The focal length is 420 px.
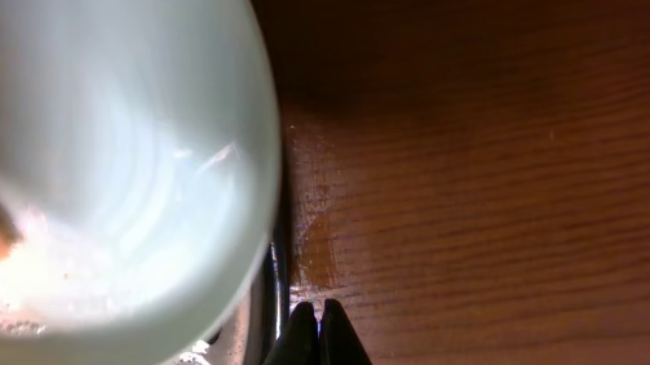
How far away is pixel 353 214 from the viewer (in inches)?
6.23

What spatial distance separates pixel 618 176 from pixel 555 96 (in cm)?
4.1

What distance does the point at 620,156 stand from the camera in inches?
6.22

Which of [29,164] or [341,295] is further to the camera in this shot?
[341,295]

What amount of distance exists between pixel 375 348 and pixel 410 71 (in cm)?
11.1

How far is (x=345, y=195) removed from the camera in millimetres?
156

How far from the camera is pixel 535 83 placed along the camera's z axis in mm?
150

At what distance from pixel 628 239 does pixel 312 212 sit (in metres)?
0.125

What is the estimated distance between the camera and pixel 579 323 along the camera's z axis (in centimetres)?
17.5

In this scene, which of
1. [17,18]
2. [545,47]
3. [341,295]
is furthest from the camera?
[341,295]

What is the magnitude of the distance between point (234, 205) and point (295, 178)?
1.12 inches

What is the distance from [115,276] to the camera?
0.453 ft

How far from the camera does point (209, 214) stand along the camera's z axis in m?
0.134

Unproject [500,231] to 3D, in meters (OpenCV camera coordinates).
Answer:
(0.068, 0.019, 0.163)

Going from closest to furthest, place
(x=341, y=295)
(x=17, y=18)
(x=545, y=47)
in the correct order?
1. (x=17, y=18)
2. (x=545, y=47)
3. (x=341, y=295)

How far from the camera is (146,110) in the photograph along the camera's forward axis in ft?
0.418

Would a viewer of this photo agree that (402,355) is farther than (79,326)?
Yes

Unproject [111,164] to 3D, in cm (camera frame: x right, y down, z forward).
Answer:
(-6.8, -0.6, 13.1)

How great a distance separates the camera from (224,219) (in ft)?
0.440

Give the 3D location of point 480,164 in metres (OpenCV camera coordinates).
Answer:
(0.057, -0.007, 0.156)

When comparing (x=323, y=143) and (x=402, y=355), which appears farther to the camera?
(x=402, y=355)

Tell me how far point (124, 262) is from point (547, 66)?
0.160m

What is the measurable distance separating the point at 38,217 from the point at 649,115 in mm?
216
